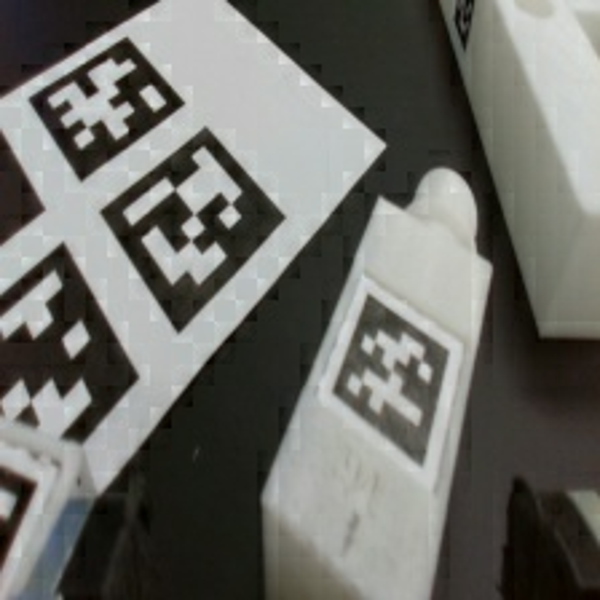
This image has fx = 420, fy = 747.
distance from camera to the white chair bar near column 392, row 376 = 0.09m
distance from camera to the marker board near column 162, row 188 = 0.16m
distance from camera to the point at column 226, row 459 = 0.12m
